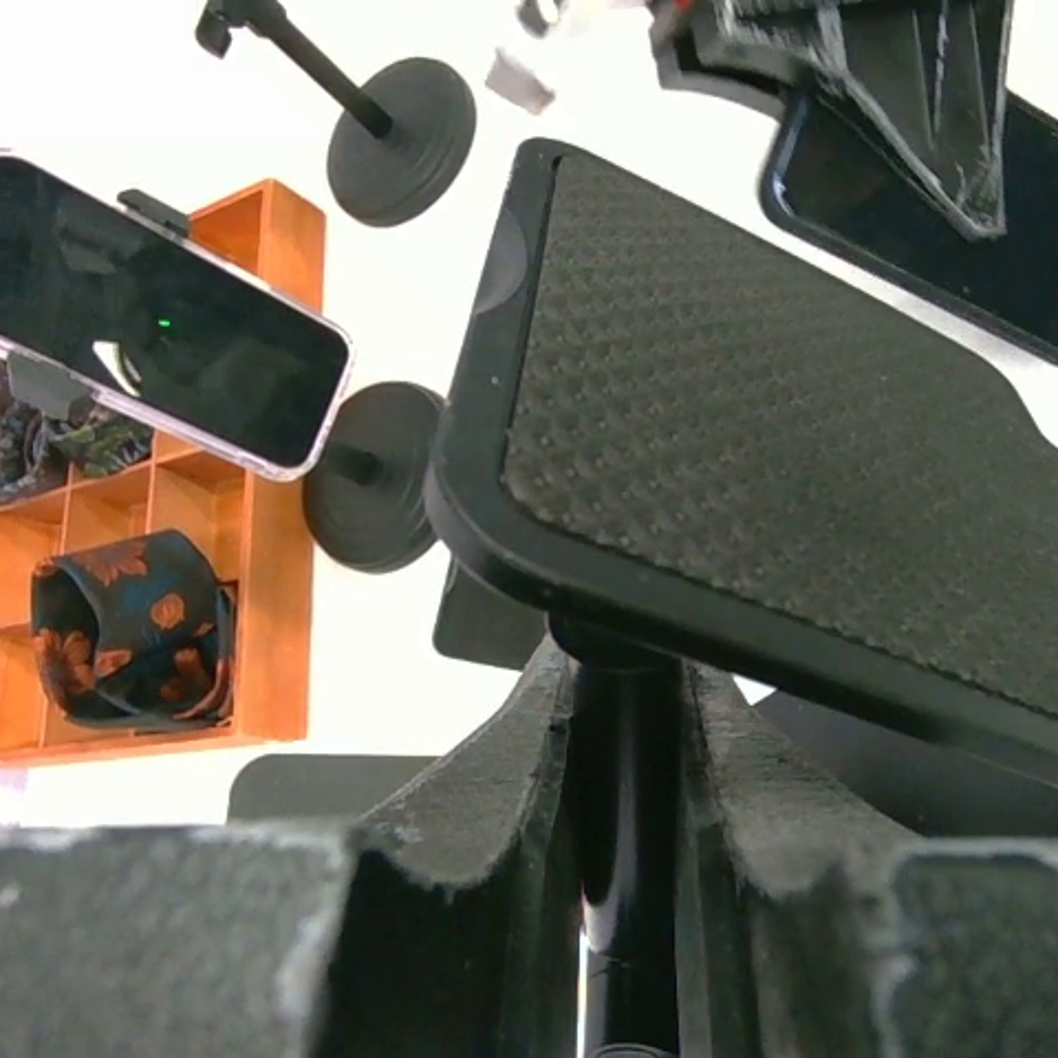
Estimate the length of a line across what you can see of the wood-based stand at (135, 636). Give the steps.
Physical size ≈ 18.0 cm
Opposite edges: (135, 466), (135, 754)
Size in the image = 754 - 466 = 288 px
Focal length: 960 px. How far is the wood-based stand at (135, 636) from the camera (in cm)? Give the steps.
Depth = focal length * physical size / size in the image = 960 * 18.0 / 288 = 60.0 cm
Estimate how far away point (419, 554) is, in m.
0.53
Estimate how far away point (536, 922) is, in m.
0.06
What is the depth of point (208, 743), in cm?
53.2
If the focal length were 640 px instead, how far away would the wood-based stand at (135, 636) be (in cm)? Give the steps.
Depth = focal length * physical size / size in the image = 640 * 18.0 / 288 = 40.0 cm
